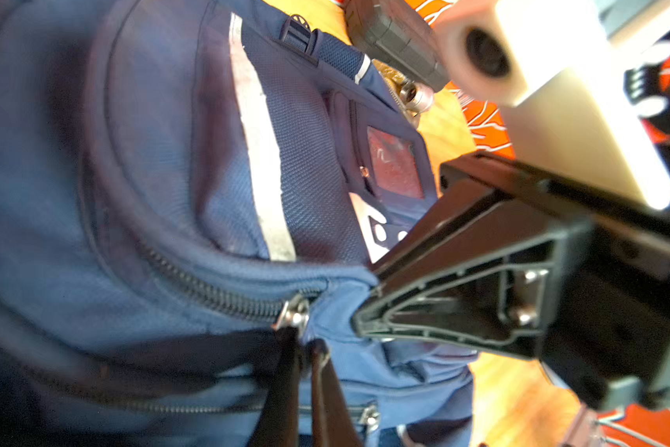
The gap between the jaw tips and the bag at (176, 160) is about eight centimetres.
